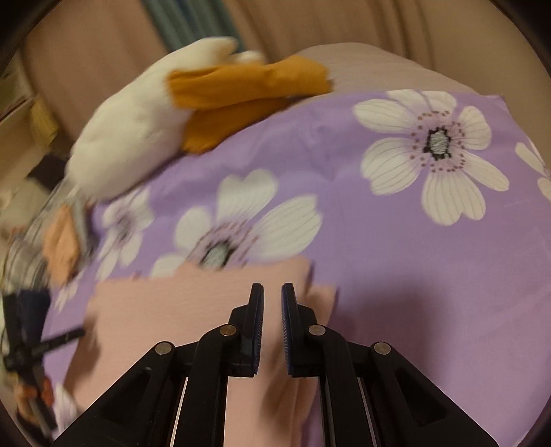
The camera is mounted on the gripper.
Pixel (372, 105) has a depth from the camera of 21.3 centimetres.
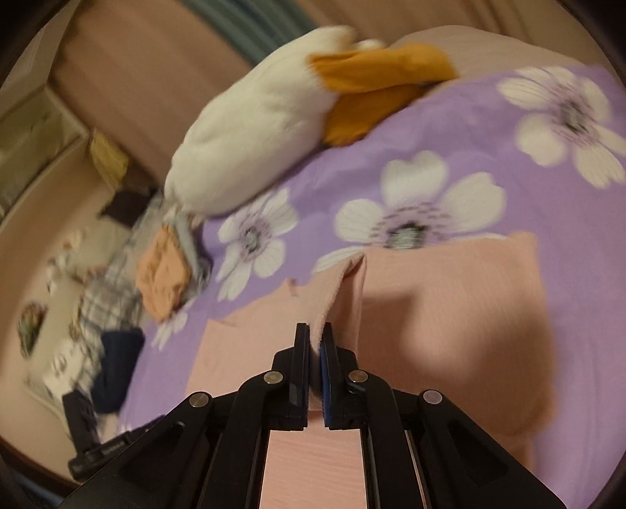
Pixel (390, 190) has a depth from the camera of 29.6 centimetres.
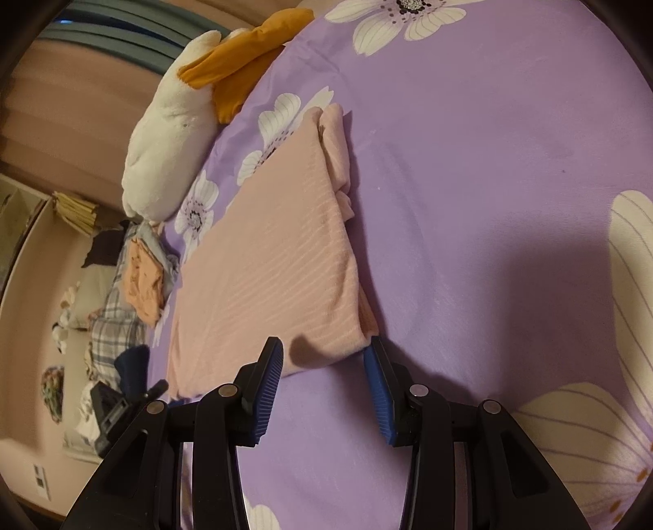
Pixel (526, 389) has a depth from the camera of 6.1 centimetres.
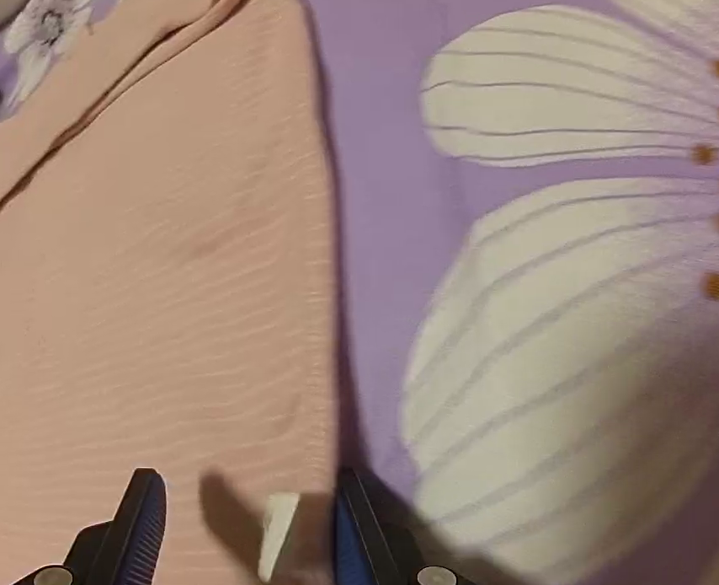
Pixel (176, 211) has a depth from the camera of 17.7 centimetres.
